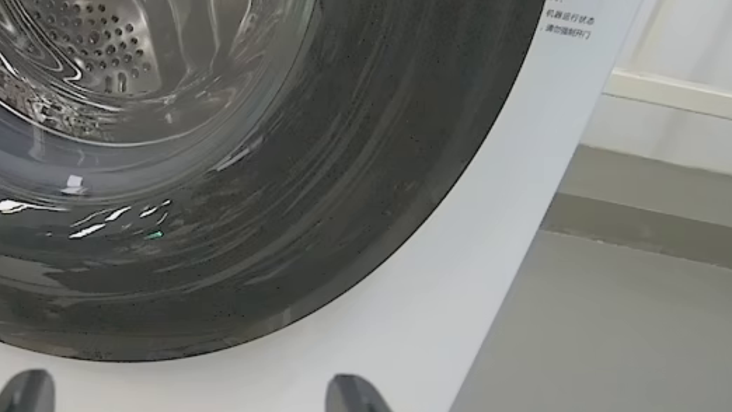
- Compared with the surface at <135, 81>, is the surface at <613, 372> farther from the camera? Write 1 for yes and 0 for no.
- 1
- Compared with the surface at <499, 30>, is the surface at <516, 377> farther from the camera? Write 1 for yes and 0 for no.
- 1
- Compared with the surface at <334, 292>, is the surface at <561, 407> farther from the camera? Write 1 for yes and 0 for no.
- 1
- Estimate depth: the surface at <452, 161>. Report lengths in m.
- 0.342 metres
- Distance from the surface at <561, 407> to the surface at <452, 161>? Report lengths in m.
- 0.570 metres
